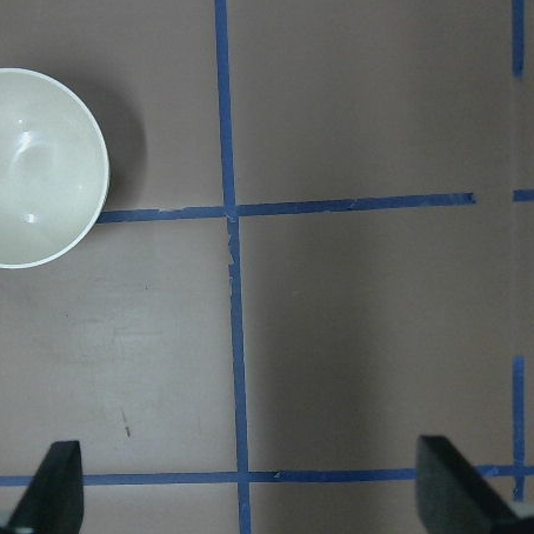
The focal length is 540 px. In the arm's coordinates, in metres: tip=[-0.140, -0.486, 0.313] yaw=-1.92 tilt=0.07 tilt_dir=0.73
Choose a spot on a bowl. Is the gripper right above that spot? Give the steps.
Bowl: pixel (12, 167)
Where the gripper would land: (240, 293)
Gap right in the image ≈ -0.199 m
Gap up in the image ≈ 0.111 m
Image right, in the arm's axes = (cos(yaw), sin(yaw)) = (cos(-1.92), sin(-1.92)) = (-0.342, -0.940)
Image up, in the arm's axes = (-sin(yaw), cos(yaw)) = (0.940, -0.342)
Move = gap right × image right + gap up × image up = -0.199 × (-0.342, -0.940) + 0.111 × (0.940, -0.342) = (0.172, 0.149) m
New position = tip + move = (-0.140, -0.486) + (0.172, 0.149) = (0.032, -0.337) m
Length of the move = √(0.172² + 0.149²) = 0.228 m
Lined up (within 0.02 m)? 0.228 ≥ 0.02, so no
